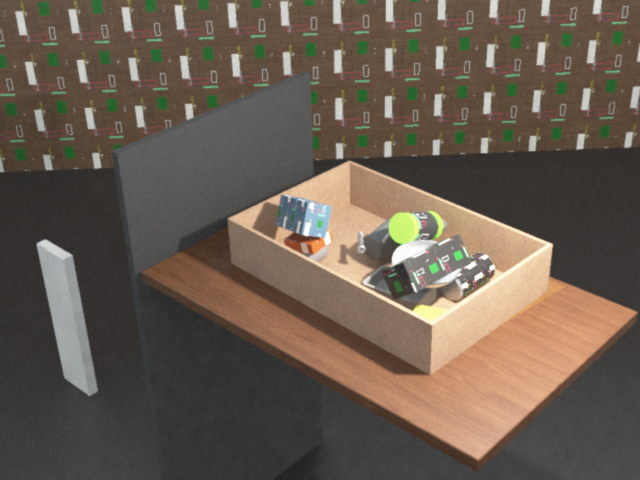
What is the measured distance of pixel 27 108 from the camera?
4662mm

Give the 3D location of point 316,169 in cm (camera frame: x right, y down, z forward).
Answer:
(-1.7, -34.8, 476.1)

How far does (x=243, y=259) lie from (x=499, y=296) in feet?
1.958

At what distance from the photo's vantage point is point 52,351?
3546 millimetres

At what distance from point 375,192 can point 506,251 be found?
15.56 inches

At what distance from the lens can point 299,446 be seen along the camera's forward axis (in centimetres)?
300.6

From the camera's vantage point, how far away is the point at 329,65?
460.3cm

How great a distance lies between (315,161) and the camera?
4.838 m

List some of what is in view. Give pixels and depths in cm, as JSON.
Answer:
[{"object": "can", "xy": [470, 277], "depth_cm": 207.1}]

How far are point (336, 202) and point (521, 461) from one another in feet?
3.696

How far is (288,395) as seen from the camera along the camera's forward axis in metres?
2.868

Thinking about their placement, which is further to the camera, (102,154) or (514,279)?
(102,154)

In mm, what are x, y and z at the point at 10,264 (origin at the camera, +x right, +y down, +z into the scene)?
(-1308, 104, 4075)

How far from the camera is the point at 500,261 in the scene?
85.57 inches

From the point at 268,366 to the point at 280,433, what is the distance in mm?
275

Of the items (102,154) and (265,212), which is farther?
(102,154)

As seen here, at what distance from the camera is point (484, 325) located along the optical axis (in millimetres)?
1967

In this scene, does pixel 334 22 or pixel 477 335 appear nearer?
pixel 477 335
